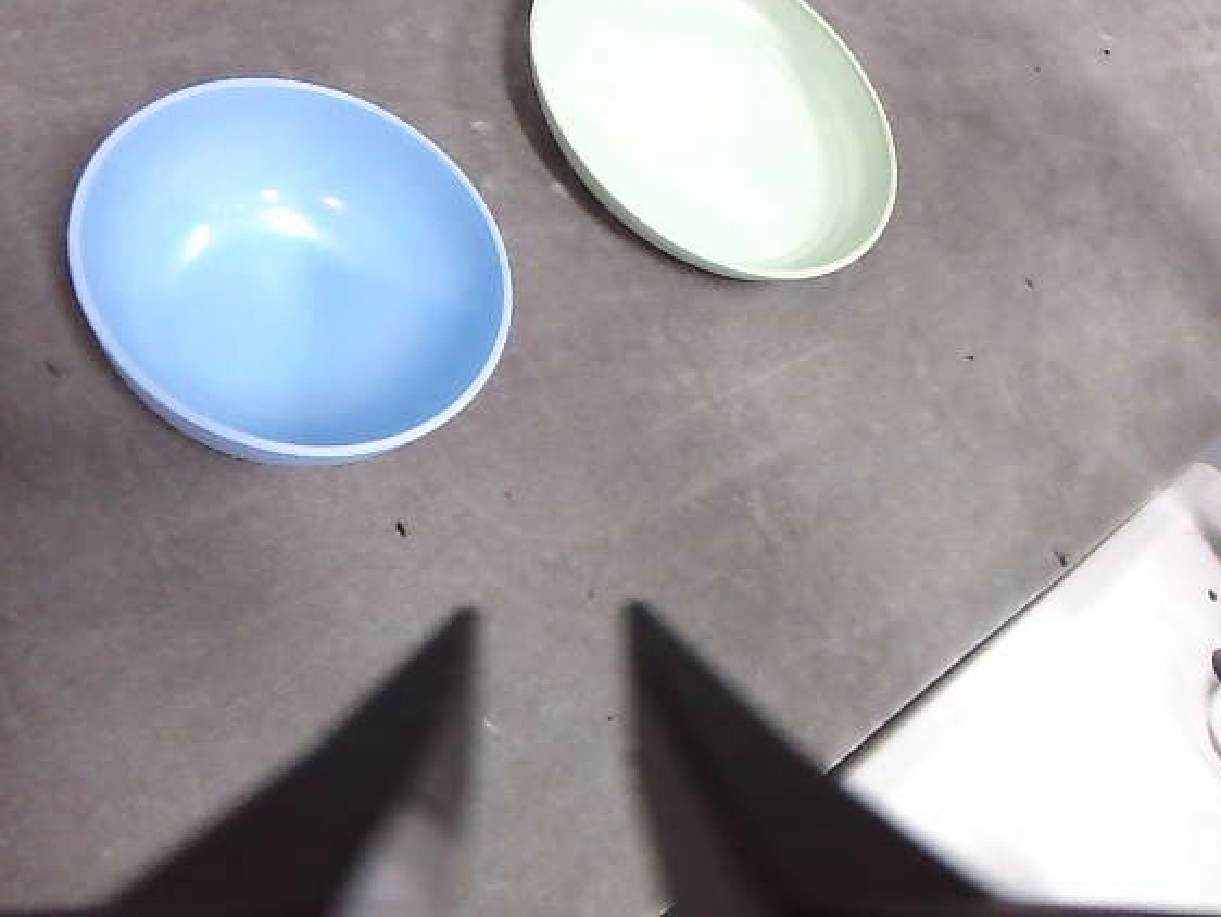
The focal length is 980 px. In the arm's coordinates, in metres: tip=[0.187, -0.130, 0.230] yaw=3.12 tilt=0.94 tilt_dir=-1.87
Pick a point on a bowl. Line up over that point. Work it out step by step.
Bowl: at (290, 270)
Where the gripper would land: (311, 835)
Offset right in the picture ~ -0.033 m
Offset up in the picture ~ 0.182 m
Picture right, in the arm's axes = (cos(yaw), sin(yaw)) = (cos(3.12), sin(3.12)) = (-1.000, 0.022)
Picture up, in the arm's axes = (-sin(yaw), cos(yaw)) = (-0.022, -1.000)
Move = offset right * picture right + offset up * picture up = -0.033 * (-1.000, 0.022) + 0.182 * (-0.022, -1.000) = (0.029, -0.183) m
Target = tip + move = (0.187, -0.130) + (0.029, -0.183) = (0.216, -0.313) m
Length of the move = sqrt(0.029**2 + (-0.183)**2) = 0.185 m
Lined up already (within 0.02 m)? 0.185 >= 0.02, so no
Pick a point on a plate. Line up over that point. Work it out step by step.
Plate: at (711, 103)
Where the gripper would land: (311, 835)
Offset right in the picture ~ 0.155 m
Offset up in the picture ~ 0.339 m
Picture right, in the arm's axes = (cos(yaw), sin(yaw)) = (cos(3.12), sin(3.12)) = (-1.000, 0.022)
Picture up, in the arm's axes = (-sin(yaw), cos(yaw)) = (-0.022, -1.000)
Move = offset right * picture right + offset up * picture up = 0.155 * (-1.000, 0.022) + 0.339 * (-0.022, -1.000) = (-0.162, -0.336) m
Target = tip + move = (0.187, -0.130) + (-0.162, -0.336) = (0.025, -0.466) m
Length of the move = sqrt((-0.162)**2 + (-0.336)**2) = 0.373 m
Lined up already (within 0.02 m)? 0.373 >= 0.02, so no
